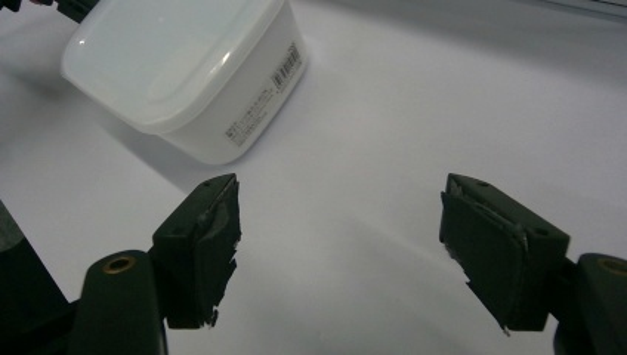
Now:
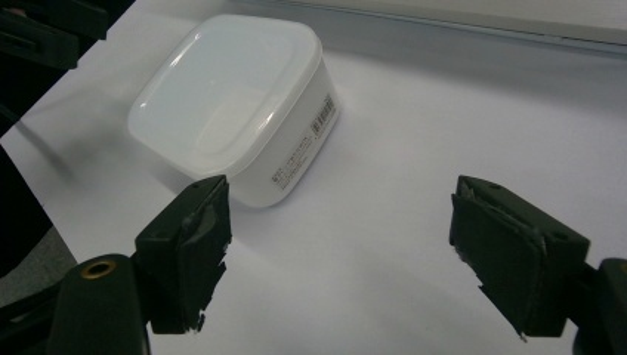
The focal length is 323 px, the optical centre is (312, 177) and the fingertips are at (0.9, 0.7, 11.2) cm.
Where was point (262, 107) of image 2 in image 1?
[214, 50]
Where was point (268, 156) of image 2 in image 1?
[221, 107]
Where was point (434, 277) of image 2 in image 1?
[409, 244]
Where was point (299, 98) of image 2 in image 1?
[258, 43]
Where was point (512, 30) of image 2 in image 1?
out of view
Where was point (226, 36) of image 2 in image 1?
out of view
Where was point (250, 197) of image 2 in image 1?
[202, 152]
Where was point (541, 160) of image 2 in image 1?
[525, 129]
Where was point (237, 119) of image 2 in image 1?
[185, 62]
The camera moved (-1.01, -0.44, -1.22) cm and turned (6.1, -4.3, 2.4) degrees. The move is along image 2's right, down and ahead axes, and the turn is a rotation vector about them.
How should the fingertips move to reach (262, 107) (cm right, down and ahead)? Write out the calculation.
Match in image 1: (214, 50)
Lens distortion: small
With the camera's turn undone = (214, 50) rotated by (-6.1, 4.3, -2.4) degrees = (239, 94)
Parallax in x = 239 - 262 = -23 px
Pixels from centre = 239 - 312 = -73 px
Depth = (focal length × move right - pixels from centre × move ahead) / parallax = (323 × (-1.01) - (-73) × (-1.22)) / (-23) = (-326.23 - 89.06) / (-23) = -415.29 / (-23) = 18.1 cm
Right of the camera = (x - centre x) × depth / focal length = (262 - 312) × 18.1 / 323 = -2.8 cm
Down from the camera = (y - centre y) × depth / focal length = (107 - 177) × 18.1 / 323 = -3.9 cm
Offset = (right, down, depth) - fingertips = (-2.8, -3.9, 18.1) - (0.9, 0.7, 11.2) = (-3.7, -4.6, 6.9) cm
Between the fingers? no
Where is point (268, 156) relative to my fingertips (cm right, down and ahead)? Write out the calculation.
Match in image 1: (221, 107)
Lens distortion: small
With the camera's turn undone = (221, 107) rotated by (-6.1, 4.3, -2.4) degrees = (246, 146)
Parallax in x = 246 - 268 = -22 px
Pixels from centre = 246 - 312 = -66 px
Depth = (focal length × move right - pixels from centre × move ahead) / parallax = (323 × (-1.01) - (-66) × (-1.22)) / (-22) = (-326.23 - 80.52) / (-22) = -406.75 / (-22) = 18.5 cm
Right of the camera = (x - centre x) × depth / focal length = (268 - 312) × 18.5 / 323 = -2.5 cm
Down from the camera = (y - centre y) × depth / focal length = (156 - 177) × 18.5 / 323 = -1.2 cm
Offset = (right, down, depth) - fingertips = (-2.5, -1.2, 18.5) - (0.9, 0.7, 11.2) = (-3.4, -1.9, 7.3) cm
Between the fingers? no
